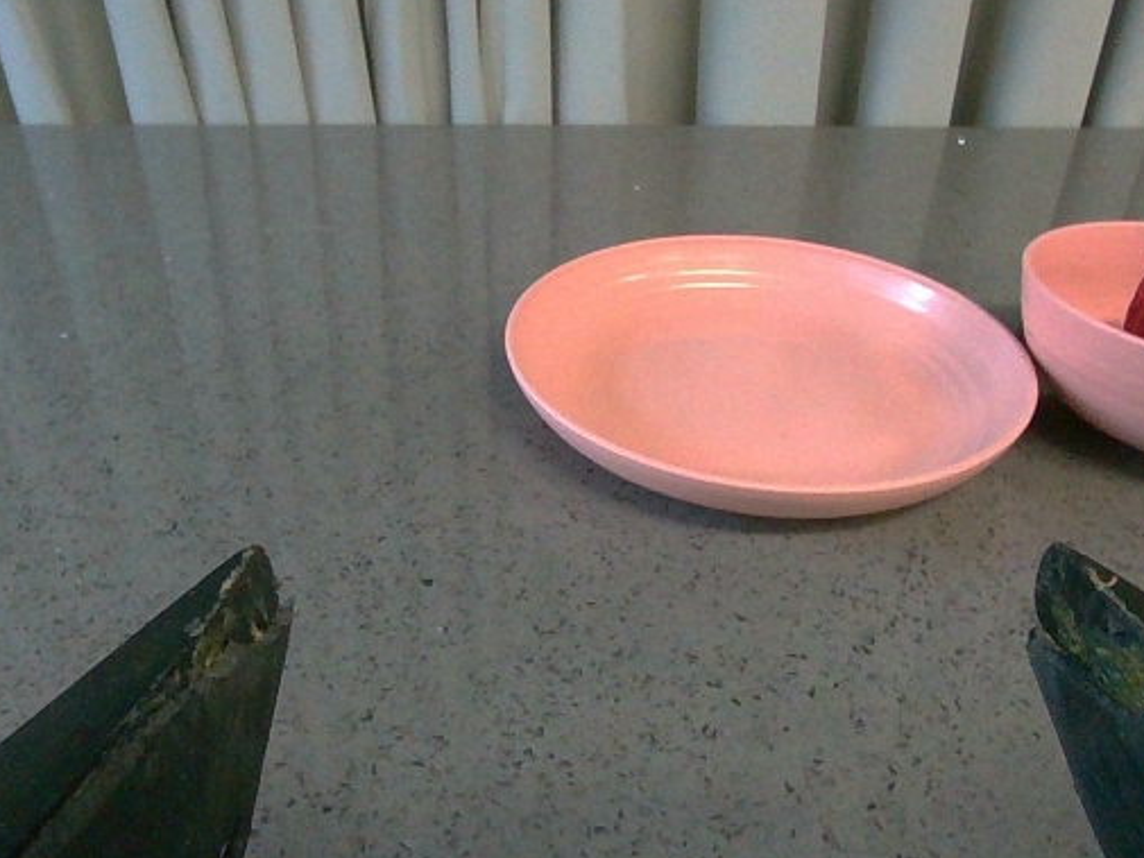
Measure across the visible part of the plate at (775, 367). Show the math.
Physical size: about 18.3 cm
Opposite edges: (502, 339), (1032, 414)
Size in pixels = sqrt((1032 - 502)^2 + (414 - 339)^2) = 535 px
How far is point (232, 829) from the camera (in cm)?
9.0
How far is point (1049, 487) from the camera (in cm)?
30.7
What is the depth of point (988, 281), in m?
0.46
